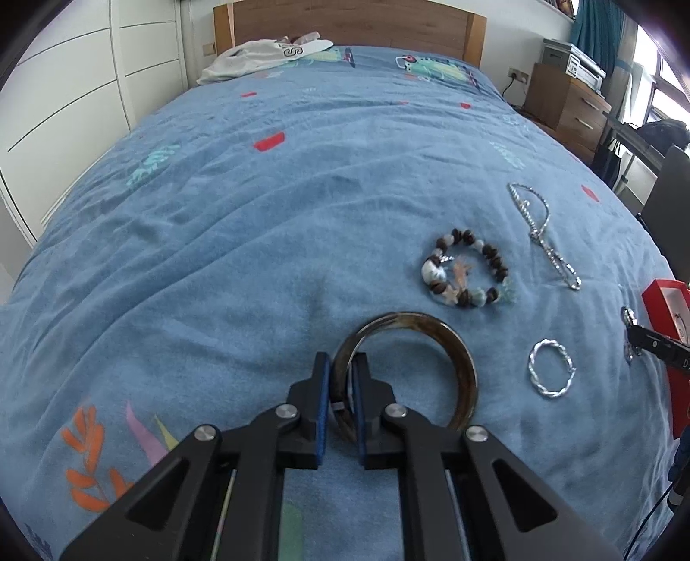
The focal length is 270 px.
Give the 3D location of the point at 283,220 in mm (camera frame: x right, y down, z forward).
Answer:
(-41, -50, 182)

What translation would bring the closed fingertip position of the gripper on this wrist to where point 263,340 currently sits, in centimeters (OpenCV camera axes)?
(-4.1, -0.9, 0.2)

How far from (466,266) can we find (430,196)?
0.077 meters

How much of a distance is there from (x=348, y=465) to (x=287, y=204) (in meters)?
0.177

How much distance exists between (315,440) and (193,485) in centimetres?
3.7

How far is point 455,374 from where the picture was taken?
126mm

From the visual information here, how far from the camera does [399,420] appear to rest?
0.072 m

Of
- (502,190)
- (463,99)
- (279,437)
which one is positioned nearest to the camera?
(279,437)

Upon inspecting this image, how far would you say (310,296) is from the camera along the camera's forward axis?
0.148 m

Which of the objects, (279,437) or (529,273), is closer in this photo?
(279,437)

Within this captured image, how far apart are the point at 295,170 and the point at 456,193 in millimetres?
148

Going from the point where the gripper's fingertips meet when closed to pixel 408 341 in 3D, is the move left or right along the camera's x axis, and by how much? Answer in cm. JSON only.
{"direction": "right", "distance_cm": 3.6}

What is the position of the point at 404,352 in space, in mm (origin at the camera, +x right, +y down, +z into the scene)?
(33, 32, 133)

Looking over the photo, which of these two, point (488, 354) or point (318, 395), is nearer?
point (318, 395)

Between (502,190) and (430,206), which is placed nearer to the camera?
(430,206)

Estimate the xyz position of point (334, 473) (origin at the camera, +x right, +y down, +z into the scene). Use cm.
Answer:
(-0.3, 8.2, 9.9)

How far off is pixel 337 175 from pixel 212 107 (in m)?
0.465

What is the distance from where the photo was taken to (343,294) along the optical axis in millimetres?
149

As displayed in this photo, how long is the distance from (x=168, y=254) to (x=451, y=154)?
309 millimetres

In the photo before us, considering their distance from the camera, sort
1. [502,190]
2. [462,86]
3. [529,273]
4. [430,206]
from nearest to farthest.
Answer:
[529,273] → [430,206] → [502,190] → [462,86]

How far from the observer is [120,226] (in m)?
0.191

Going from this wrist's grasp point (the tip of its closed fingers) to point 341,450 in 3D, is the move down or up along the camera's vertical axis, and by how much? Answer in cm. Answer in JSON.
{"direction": "down", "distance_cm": 3.8}

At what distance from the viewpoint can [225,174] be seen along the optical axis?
0.223m

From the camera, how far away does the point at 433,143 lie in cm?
28.5

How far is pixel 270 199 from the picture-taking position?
0.195 metres

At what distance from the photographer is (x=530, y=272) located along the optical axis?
0.542ft

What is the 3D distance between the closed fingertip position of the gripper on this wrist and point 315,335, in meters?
0.018
